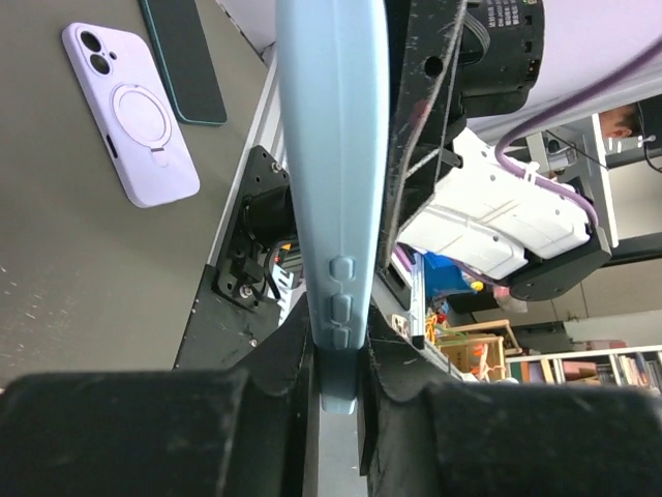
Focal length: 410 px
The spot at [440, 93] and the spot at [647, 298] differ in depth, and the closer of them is the spot at [440, 93].
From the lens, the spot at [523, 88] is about 251 mm away.
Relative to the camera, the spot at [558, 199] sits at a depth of 377 mm.
